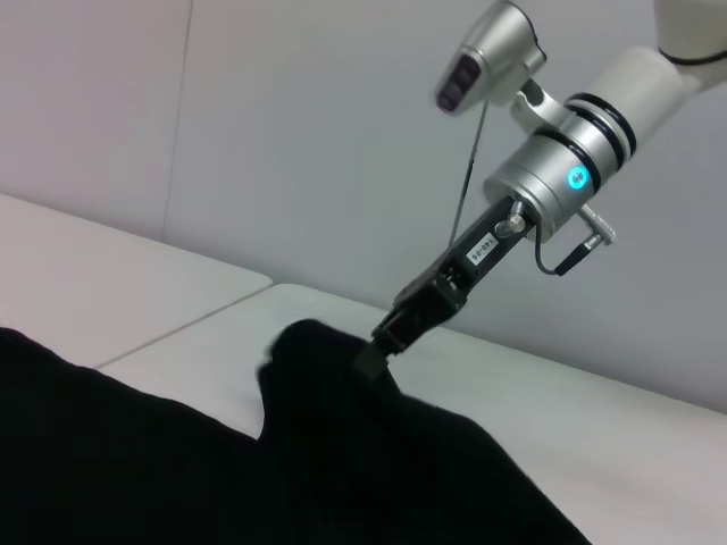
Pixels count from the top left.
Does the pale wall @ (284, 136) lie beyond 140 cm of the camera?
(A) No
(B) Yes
(A) No
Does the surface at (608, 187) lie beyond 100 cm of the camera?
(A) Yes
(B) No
(B) No
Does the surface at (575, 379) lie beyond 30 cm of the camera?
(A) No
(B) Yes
(B) Yes
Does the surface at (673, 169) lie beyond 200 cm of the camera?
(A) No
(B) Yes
(A) No
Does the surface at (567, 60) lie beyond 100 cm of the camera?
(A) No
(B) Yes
(A) No
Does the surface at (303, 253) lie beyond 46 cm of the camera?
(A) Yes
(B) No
(A) Yes
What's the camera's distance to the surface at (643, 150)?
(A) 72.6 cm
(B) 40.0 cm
(A) 72.6 cm
